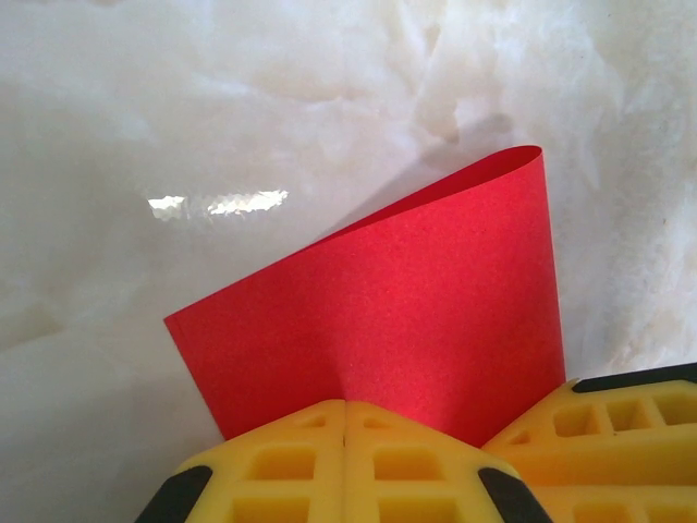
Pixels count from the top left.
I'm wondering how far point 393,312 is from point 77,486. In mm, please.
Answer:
approximately 64 millimeters
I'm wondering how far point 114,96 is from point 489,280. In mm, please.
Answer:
approximately 90 millimeters
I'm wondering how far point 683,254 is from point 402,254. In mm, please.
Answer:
approximately 172 millimeters
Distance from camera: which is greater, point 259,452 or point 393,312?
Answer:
point 393,312
